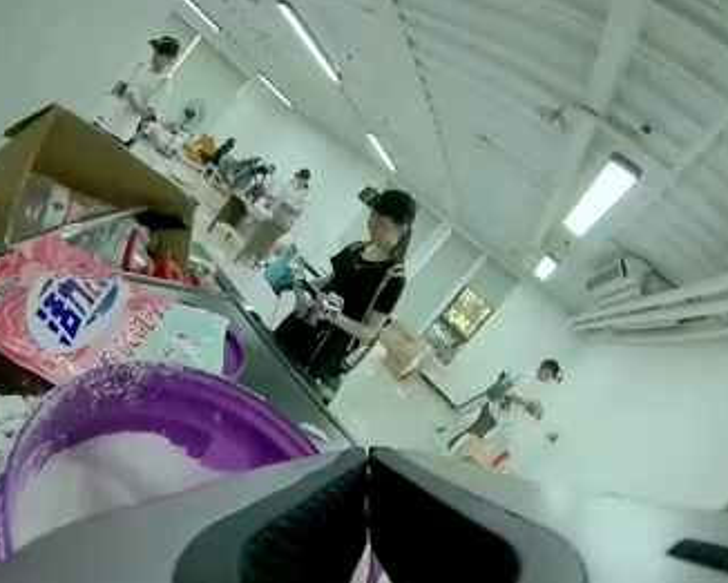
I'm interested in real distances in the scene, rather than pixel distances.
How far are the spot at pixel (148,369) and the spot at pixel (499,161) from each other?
373.0 cm.
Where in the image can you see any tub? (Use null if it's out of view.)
(128,414)
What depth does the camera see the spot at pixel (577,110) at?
151.3 cm.
